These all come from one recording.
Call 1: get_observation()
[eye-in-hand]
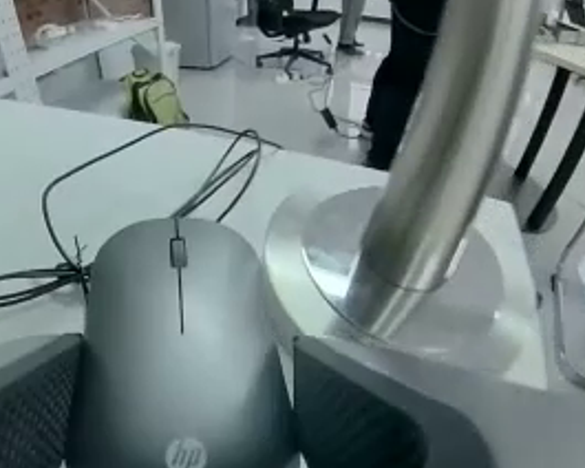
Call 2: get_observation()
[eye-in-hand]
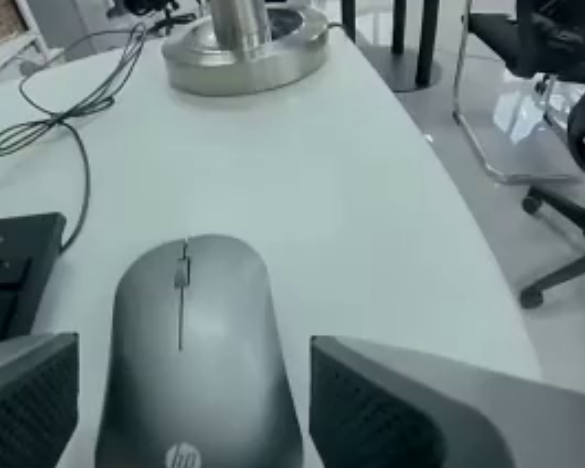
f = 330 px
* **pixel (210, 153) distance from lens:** 204 mm.
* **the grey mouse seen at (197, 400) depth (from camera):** 78 mm.
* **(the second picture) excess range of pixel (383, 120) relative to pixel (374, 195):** 38 mm.
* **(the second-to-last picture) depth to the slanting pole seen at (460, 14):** 94 mm.
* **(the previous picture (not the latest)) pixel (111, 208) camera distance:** 230 mm.
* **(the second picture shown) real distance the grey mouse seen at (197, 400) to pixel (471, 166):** 1438 mm.
